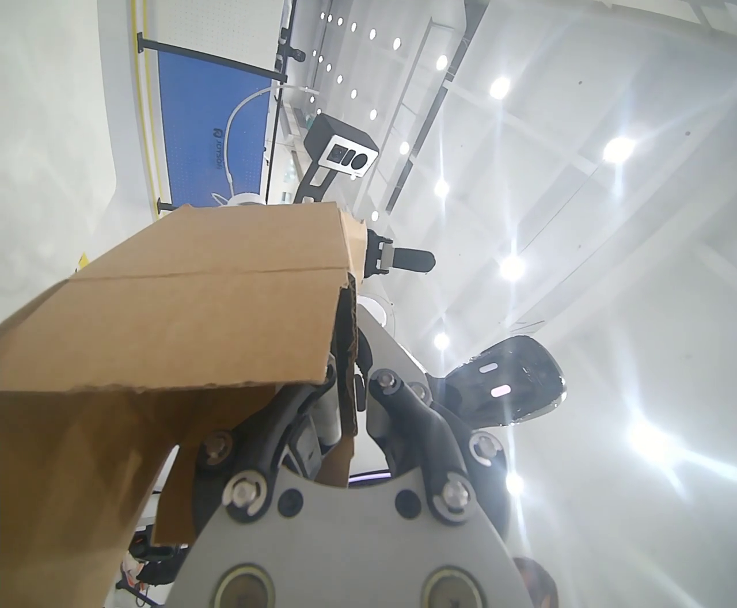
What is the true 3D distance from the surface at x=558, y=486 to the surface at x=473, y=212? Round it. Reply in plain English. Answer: My estimate is 14 ft.
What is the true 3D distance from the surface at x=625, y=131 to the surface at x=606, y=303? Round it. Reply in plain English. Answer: My estimate is 7 ft.
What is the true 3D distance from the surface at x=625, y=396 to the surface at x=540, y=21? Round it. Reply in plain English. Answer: My estimate is 17 ft.
